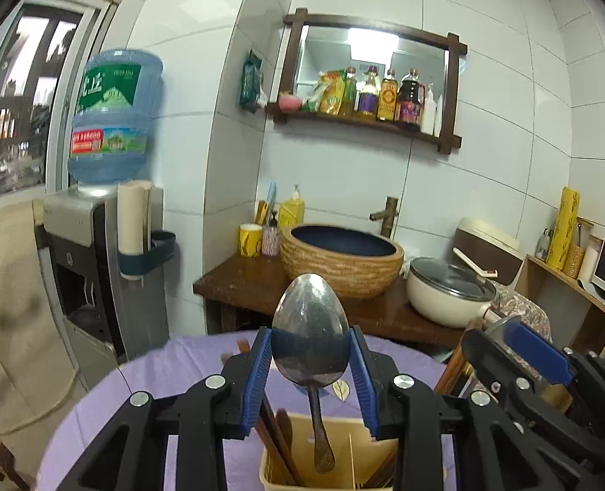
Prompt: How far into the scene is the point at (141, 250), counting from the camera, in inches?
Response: That's 22.1 in.

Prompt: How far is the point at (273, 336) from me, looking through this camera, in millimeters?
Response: It's about 118 mm away.

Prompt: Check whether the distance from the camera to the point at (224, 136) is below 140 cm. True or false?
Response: true

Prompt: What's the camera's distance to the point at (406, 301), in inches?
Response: Roughly 30.0 in from the viewpoint.

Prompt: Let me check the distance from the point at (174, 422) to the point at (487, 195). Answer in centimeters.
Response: Estimated: 120.9 cm.

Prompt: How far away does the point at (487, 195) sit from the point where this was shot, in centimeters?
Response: 90.0 cm or so.

